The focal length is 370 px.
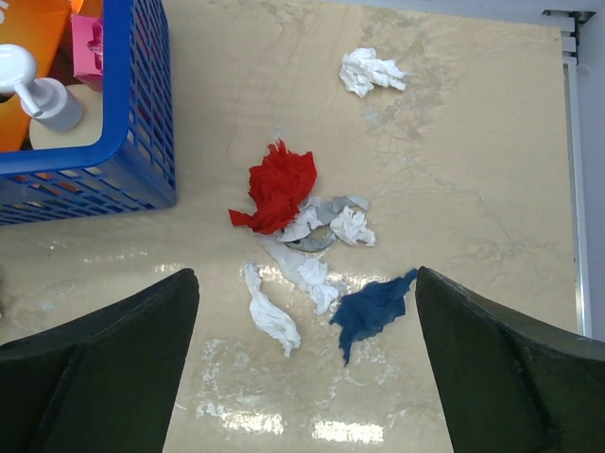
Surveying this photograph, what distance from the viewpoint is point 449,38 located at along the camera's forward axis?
45.3cm

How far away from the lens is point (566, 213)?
1.360ft

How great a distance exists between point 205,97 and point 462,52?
1.030 ft

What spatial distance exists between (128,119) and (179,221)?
199mm

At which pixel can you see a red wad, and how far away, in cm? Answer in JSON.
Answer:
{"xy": [282, 184], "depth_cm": 37.7}

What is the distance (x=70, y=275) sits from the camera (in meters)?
0.378

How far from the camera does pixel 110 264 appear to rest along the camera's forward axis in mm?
382

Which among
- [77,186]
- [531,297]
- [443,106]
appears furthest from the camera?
[443,106]

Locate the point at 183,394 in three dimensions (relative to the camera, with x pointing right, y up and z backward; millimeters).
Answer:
(-122, -157, -358)

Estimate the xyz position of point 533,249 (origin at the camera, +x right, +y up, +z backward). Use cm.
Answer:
(24.5, -1.9, -40.4)

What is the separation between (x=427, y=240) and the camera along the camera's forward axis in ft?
1.315

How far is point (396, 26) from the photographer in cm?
45.3

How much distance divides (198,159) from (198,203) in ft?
0.166

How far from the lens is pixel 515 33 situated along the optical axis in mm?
459

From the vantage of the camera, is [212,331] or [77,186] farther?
[212,331]

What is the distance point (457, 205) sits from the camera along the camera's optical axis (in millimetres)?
410

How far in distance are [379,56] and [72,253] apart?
1.342 feet

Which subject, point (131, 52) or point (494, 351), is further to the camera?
point (131, 52)
